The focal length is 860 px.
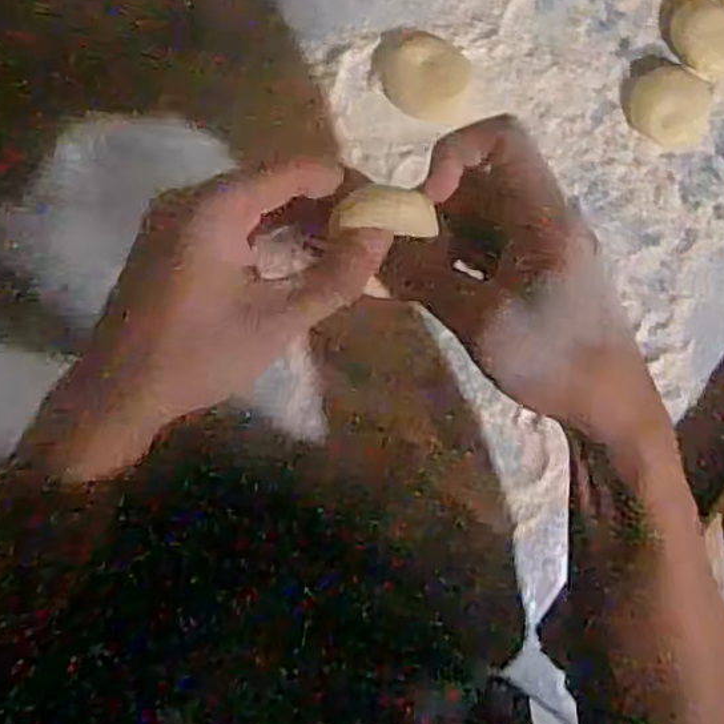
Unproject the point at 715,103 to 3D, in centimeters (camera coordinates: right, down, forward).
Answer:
(22.4, -16.2, 50.2)

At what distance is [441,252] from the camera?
0.348 meters

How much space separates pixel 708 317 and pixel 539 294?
0.245m

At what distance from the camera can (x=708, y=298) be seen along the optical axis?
525 millimetres

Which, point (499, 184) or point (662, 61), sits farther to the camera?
point (662, 61)

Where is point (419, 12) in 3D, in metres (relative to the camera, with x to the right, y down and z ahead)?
(0.033, -0.203, 0.470)

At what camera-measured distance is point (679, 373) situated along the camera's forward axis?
52.8cm

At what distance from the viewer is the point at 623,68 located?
0.490 meters

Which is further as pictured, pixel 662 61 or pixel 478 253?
pixel 662 61

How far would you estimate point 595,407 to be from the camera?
33.8 cm

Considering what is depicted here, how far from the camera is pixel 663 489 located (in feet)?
1.160

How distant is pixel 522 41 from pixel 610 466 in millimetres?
264

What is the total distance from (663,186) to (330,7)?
9.15 inches

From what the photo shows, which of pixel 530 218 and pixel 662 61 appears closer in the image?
pixel 530 218

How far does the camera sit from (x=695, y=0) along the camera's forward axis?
0.480 metres

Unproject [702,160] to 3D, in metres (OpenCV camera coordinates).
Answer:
(0.216, -0.127, 0.510)

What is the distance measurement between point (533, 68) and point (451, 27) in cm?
5.4

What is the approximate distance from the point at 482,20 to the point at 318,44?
98 millimetres

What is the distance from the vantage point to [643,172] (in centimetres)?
50.7

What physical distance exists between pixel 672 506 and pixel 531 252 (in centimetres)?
12.2

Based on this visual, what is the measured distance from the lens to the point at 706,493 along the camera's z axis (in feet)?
1.705
